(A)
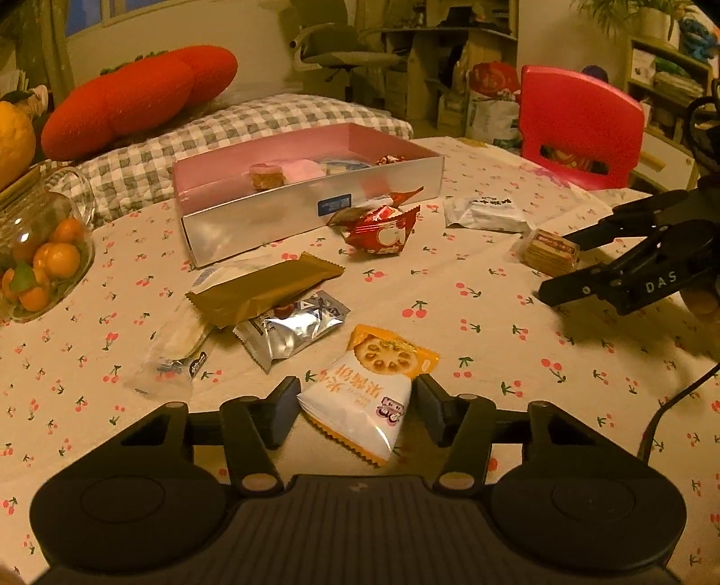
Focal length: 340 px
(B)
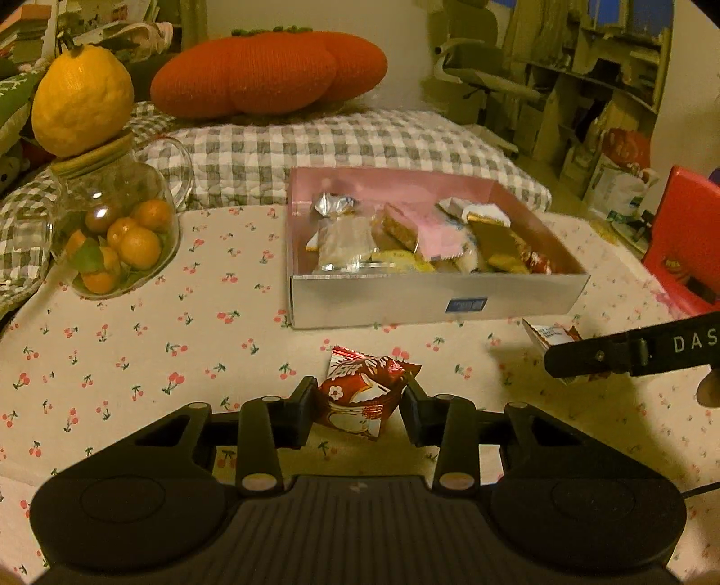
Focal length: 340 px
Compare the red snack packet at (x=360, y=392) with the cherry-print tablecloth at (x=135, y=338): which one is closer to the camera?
The red snack packet is in front.
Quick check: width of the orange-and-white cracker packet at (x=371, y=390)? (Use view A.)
0.041 m
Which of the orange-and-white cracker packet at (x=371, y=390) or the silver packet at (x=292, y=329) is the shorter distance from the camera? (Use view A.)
The orange-and-white cracker packet is closer to the camera.
